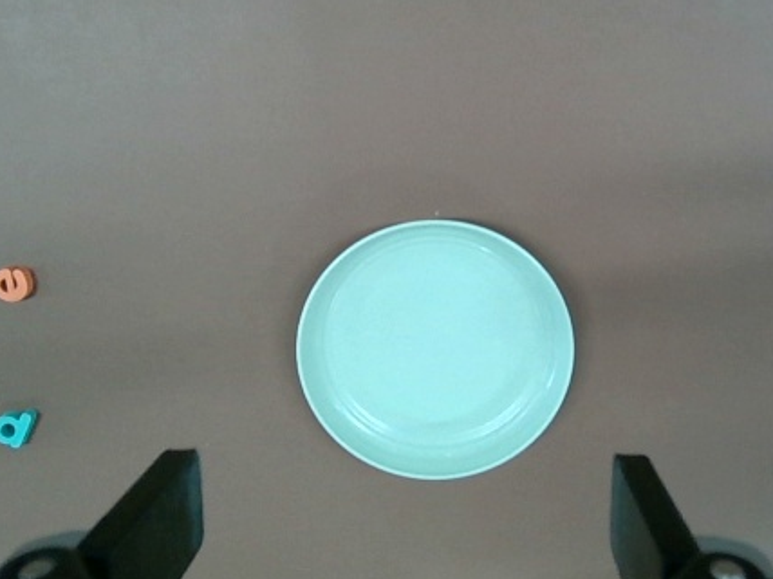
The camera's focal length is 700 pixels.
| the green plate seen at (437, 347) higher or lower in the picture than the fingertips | higher |
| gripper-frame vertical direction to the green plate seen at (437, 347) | down |
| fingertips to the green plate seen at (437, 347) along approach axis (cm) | 35.1 |
